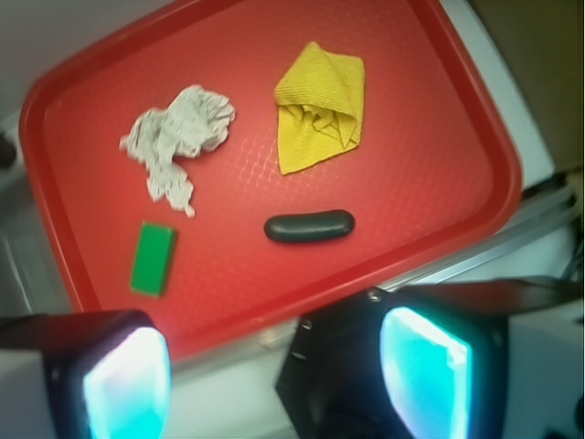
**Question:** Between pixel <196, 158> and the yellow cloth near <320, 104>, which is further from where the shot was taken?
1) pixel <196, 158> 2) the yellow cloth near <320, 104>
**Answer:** 1)

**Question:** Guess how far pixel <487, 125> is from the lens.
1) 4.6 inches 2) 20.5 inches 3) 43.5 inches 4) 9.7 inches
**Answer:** 4)

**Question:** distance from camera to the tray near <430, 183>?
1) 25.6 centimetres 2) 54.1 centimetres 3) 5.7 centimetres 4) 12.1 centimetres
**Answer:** 1)

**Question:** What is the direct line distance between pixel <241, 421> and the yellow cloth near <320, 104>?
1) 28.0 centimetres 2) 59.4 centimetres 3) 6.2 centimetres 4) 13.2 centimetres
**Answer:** 1)

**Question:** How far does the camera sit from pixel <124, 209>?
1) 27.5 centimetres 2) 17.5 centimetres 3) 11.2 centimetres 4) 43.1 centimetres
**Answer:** 1)

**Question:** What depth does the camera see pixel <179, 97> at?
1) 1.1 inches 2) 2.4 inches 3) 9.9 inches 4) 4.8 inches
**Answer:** 3)

